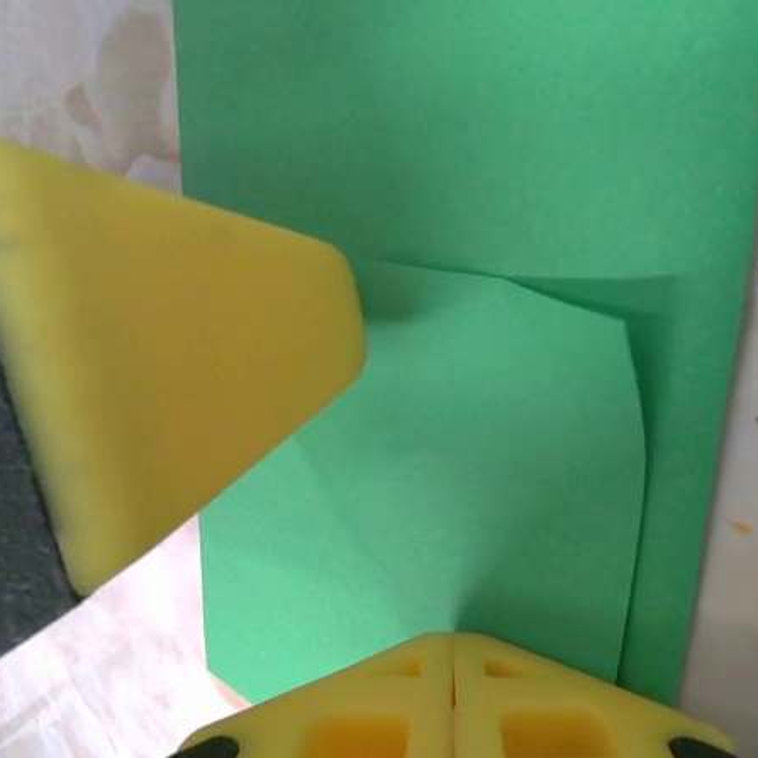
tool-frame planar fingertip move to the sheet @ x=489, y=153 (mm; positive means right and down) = 3, -66
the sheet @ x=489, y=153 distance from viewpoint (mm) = 75
